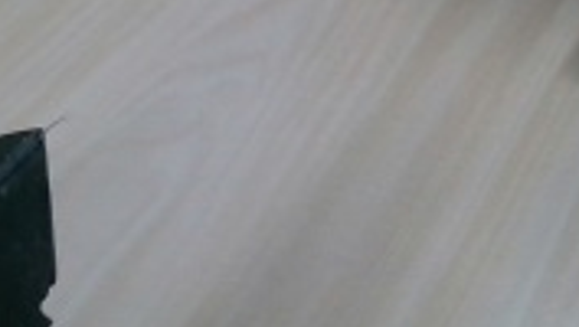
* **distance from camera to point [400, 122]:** 26.9 centimeters
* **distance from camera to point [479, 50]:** 29.1 centimeters
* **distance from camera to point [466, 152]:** 26.7 centimeters
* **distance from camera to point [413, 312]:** 23.5 centimeters
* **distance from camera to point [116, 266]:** 23.1 centimeters
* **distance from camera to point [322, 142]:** 26.2 centimeters
